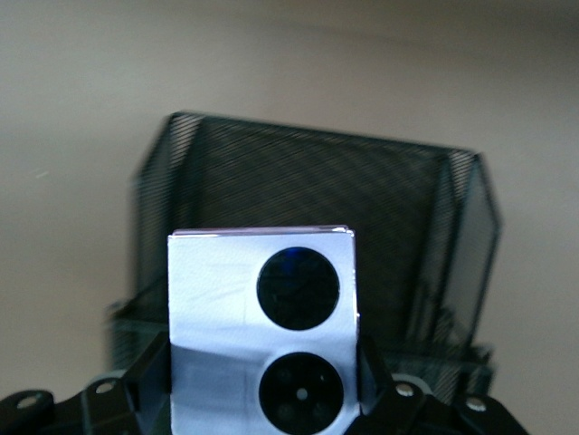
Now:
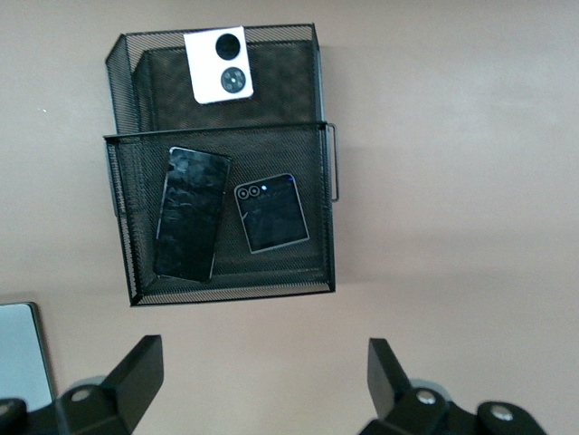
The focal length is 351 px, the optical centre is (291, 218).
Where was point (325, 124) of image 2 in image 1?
[488, 361]
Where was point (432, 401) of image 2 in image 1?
on the gripper
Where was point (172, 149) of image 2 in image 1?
hidden
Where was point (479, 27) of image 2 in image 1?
out of view
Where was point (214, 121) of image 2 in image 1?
hidden
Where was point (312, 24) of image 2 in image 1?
[481, 157]
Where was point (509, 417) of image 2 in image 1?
on the gripper
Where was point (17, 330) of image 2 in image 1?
out of view
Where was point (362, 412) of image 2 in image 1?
out of view
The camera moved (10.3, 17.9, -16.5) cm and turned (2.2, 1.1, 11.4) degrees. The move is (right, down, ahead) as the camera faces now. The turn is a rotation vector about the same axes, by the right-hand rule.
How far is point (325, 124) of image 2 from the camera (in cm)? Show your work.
Match in image 1: (488, 361)
Lens distortion: small
Without the rotation = (488, 361) rotated by (-2.2, -1.1, -11.4) degrees = (508, 334)
Disparity in y = 334 - 124 = 210 px
Pixels from centre = 334 - 218 = 116 px
Depth = (focal length × move down - pixels from centre × move ahead) / disparity = (351 × 17.9 - 116 × (-16.5)) / 210 = (6282.9 - (-1914)) / 210 = 8196.9 / 210 = 39.0 cm
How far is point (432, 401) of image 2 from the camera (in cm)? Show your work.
Match in image 1: it moves with the camera, so can't triangulate
Depth by eye ≈ 10.2 cm
